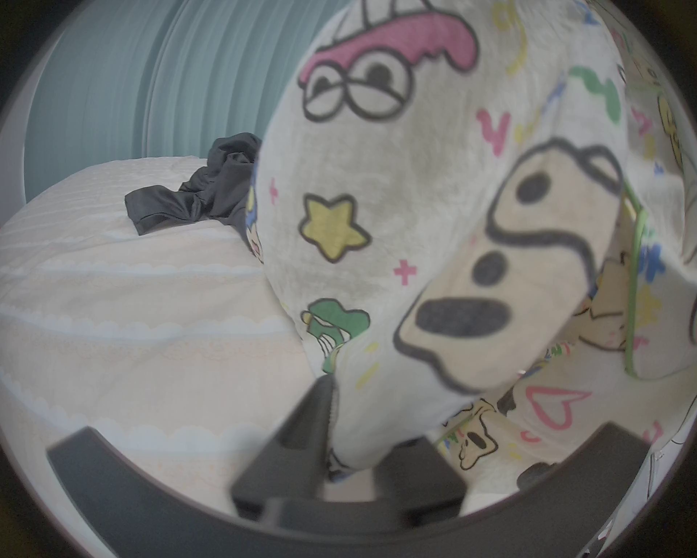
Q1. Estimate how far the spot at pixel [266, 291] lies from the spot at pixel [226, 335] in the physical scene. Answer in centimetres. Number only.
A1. 5.7

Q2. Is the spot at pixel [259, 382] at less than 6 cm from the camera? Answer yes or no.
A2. no

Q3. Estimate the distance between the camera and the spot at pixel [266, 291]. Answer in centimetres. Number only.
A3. 16.6

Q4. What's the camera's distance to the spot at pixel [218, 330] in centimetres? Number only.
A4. 11.7

